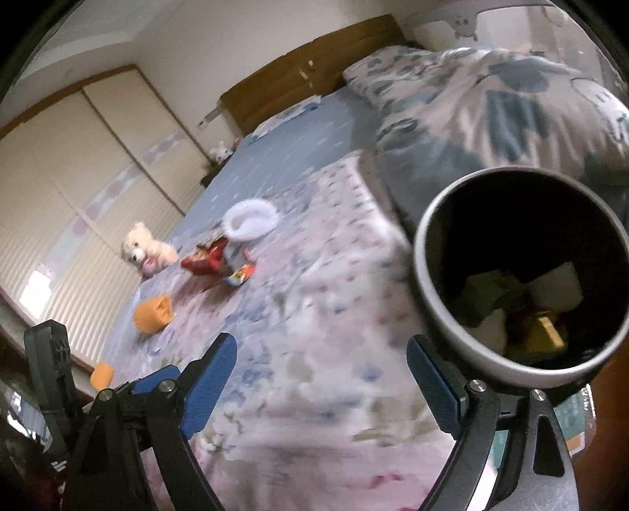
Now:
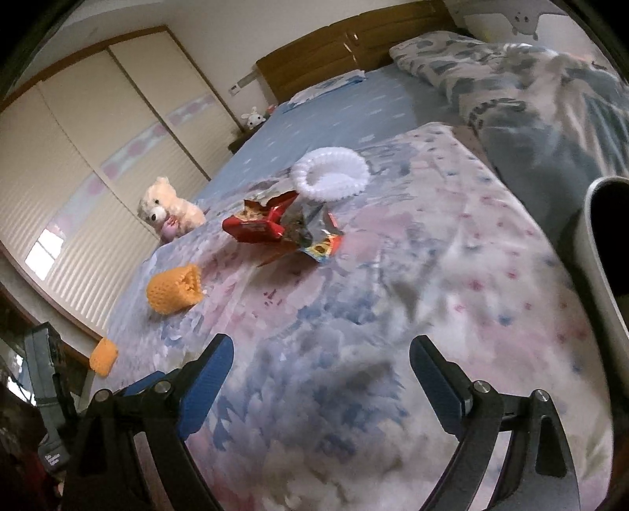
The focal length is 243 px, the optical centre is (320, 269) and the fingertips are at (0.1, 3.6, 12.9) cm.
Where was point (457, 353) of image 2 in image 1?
[302, 335]
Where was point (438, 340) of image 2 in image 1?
[293, 327]
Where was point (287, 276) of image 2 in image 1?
[223, 296]
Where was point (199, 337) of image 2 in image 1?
[171, 346]
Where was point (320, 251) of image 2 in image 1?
[238, 278]
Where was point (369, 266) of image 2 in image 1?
[266, 284]
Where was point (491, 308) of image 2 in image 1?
[329, 303]
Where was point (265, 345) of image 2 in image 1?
[208, 342]
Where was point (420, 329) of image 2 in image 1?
[284, 321]
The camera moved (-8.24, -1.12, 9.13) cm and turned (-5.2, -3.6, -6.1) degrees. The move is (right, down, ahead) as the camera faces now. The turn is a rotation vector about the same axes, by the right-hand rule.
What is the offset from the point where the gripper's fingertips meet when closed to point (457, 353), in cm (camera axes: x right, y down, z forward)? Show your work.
Match in image 1: (302, 335)
Lens distortion: too large to triangulate
Depth ~ 11.3 cm
Right of the camera ~ 7.6 cm
Down from the camera ~ 4.6 cm
From the fingertips = (right, down, depth) - fingertips = (7.6, 4.6, 11.3) - (0.1, 3.6, 12.9) = (7.5, 1.0, -1.6) cm
If I closed now, would that point be between the fingertips? no
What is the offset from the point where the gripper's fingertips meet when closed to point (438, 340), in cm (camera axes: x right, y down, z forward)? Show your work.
Match in image 1: (293, 327)
Lens distortion: too large to triangulate
Depth ~ 12.4 cm
Right of the camera ~ 6.8 cm
Down from the camera ~ 4.1 cm
From the fingertips = (right, down, depth) - fingertips = (6.8, 4.1, 12.4) - (0.1, 3.6, 12.9) = (6.7, 0.5, -0.5) cm
If I closed now, would that point be between the fingertips? no
